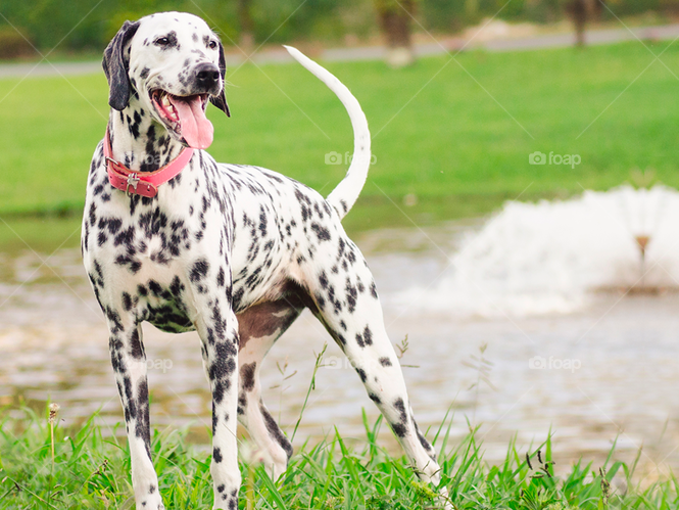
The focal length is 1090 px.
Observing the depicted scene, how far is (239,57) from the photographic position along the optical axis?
23428 mm

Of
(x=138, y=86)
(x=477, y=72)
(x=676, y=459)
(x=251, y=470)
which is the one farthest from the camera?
(x=477, y=72)

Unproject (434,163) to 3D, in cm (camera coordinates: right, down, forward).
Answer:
(138, -134, 1586)

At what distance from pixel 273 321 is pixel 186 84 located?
130 cm

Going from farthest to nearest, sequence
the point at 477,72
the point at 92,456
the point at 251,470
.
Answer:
the point at 477,72 > the point at 92,456 > the point at 251,470

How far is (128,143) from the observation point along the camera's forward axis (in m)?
3.66

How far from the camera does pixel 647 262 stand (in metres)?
10.5

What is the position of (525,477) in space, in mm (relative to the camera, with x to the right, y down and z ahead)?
(751, 899, 4454)

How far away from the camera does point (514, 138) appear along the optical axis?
16.8 m

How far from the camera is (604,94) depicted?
61.8 feet

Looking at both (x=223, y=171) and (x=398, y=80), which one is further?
(x=398, y=80)

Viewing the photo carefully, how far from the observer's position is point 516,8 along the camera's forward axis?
24.9 metres

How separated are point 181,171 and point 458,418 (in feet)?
9.97

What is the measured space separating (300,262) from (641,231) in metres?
7.78

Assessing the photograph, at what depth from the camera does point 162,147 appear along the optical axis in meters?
3.67

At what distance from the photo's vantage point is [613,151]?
16009 millimetres

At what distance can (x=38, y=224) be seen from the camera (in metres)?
13.8

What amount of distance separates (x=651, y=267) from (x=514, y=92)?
9.41 metres

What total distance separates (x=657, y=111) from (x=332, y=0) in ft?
32.4

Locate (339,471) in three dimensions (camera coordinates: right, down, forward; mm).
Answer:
(0, 873, 4439)

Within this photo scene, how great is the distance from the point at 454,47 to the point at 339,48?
2698 millimetres

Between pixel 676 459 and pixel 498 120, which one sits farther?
pixel 498 120

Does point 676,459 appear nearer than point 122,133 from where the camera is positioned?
No
